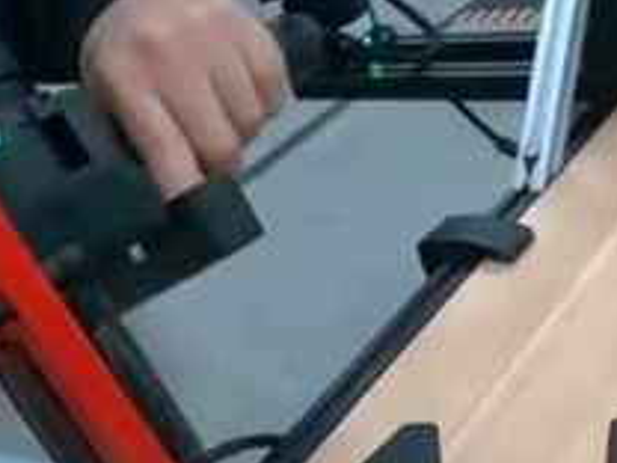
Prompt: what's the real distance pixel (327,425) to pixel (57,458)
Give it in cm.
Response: Looks like 19.2 centimetres.

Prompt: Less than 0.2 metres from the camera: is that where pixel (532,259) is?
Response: No.

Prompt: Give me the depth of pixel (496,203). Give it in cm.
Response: That's 53.7 centimetres.

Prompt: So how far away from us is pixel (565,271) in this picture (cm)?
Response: Looks like 45.6 centimetres.

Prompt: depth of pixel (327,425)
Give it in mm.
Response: Looks like 417 millimetres.

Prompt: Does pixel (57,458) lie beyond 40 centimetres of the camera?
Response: No.

